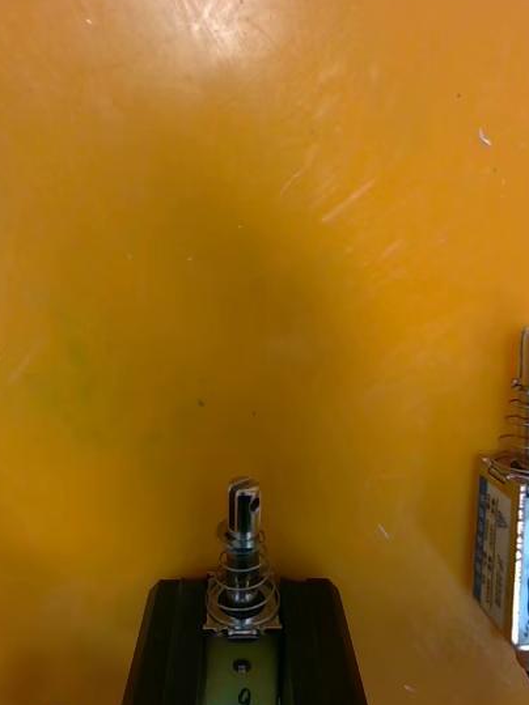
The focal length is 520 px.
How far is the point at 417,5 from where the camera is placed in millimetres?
74

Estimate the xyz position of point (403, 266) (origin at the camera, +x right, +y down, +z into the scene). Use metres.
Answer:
(0.023, -0.014, 0.084)

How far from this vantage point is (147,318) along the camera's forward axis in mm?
84

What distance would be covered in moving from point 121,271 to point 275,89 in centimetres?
3.6

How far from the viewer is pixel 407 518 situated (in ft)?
0.32

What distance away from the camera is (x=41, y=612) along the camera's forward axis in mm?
98

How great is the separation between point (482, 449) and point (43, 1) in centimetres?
10.0

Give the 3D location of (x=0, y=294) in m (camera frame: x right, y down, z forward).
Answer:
(-0.042, -0.009, 0.081)

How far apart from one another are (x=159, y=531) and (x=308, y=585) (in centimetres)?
3.0

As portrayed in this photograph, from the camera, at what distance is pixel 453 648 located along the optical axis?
10.9 centimetres

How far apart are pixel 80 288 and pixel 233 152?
3.2 cm

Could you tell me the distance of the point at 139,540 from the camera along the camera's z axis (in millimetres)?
96

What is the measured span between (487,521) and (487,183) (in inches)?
2.27

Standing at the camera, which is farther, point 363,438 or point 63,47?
point 363,438

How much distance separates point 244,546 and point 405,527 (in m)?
0.03

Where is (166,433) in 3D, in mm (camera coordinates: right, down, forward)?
(-17, 14, 90)

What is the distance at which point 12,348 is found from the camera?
0.273ft

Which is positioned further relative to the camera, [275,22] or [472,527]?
[472,527]

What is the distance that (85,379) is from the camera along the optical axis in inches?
3.38

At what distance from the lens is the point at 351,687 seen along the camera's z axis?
2.95 inches
